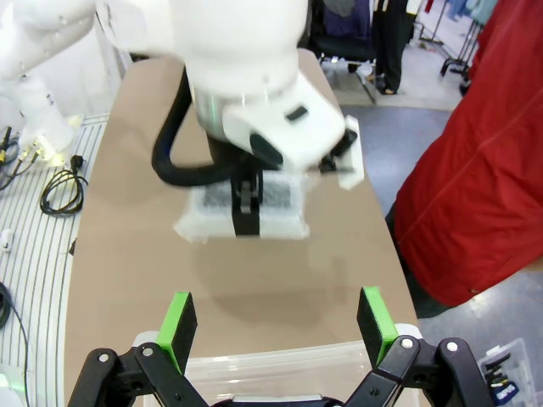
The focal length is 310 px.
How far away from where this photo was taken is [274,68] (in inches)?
7.64

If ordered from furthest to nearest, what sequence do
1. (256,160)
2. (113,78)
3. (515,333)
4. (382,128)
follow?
1. (382,128)
2. (113,78)
3. (515,333)
4. (256,160)

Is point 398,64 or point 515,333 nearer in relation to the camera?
point 515,333

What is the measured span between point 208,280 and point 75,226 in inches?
17.35

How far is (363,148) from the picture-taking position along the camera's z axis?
1966 mm

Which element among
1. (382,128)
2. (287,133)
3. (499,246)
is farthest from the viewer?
(382,128)

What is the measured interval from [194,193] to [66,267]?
1.540ft

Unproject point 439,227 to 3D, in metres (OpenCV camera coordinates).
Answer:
(0.340, 0.035, 0.564)

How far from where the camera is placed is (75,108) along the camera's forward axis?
1.733 m

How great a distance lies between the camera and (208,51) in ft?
0.565

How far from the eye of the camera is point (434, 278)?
62.1cm

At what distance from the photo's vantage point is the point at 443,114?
228.7cm

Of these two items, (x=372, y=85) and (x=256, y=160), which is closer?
(x=256, y=160)

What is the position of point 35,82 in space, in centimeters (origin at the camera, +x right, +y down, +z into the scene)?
(-65.6, -35.3, 62.1)

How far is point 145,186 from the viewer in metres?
0.587

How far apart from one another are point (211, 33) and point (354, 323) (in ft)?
1.457

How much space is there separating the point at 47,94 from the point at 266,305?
832mm

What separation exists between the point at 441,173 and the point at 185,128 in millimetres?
565

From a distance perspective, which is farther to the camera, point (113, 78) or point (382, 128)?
point (382, 128)

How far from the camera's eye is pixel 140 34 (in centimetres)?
16.8

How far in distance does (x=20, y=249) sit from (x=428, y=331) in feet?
5.471

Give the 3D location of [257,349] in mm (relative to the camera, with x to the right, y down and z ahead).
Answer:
(-22, 209, 432)

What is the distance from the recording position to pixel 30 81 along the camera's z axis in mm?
600
